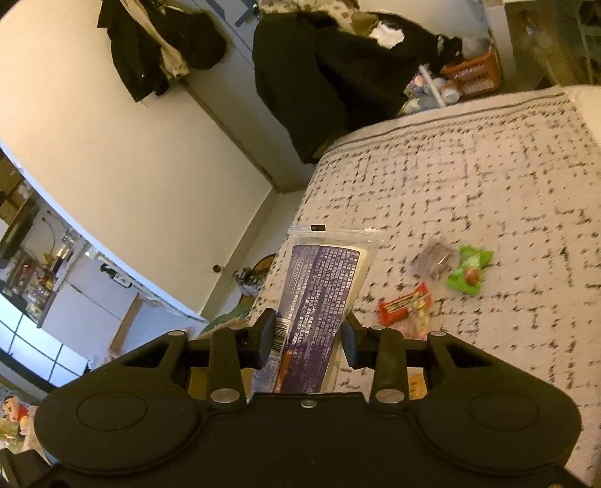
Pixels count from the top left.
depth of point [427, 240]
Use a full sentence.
Along the camera's viewing axis, point [427, 240] is 0.350 m out.
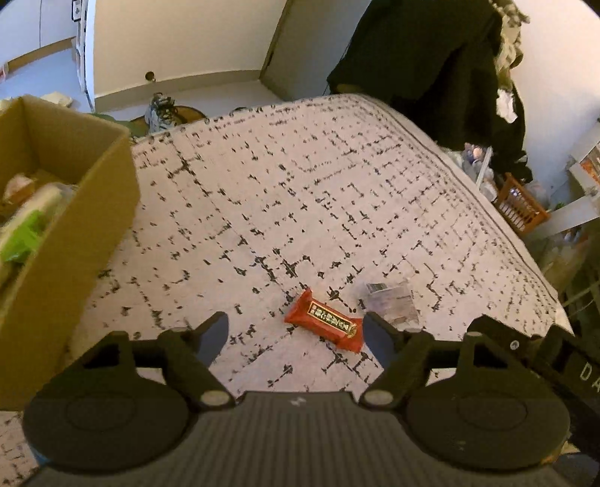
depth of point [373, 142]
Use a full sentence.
Along the camera's viewing axis, point [373, 142] is 0.390 m out.
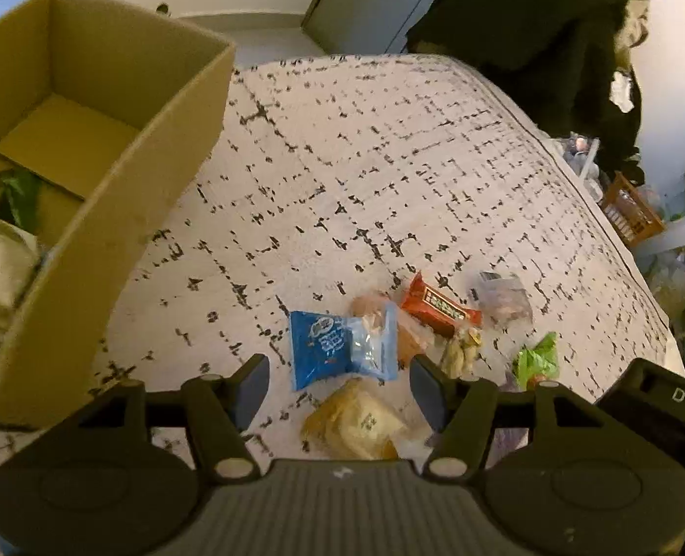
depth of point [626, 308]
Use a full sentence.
Along the camera's viewing axis, point [626, 308] is 0.375 m out.
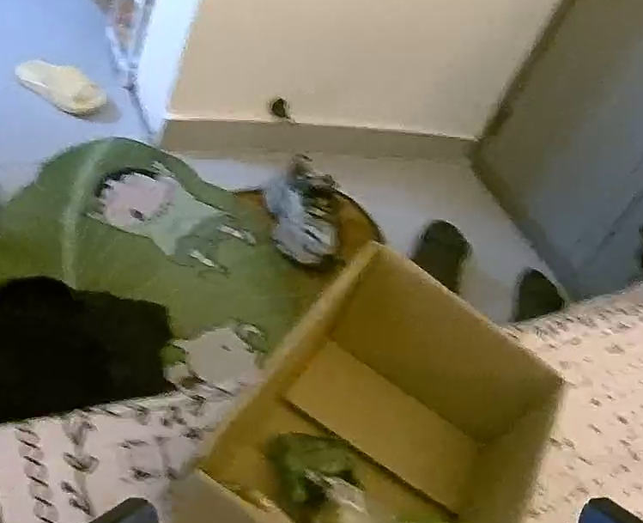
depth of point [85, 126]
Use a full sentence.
Along the camera's viewing axis, point [85, 126] is 1.286 m out.
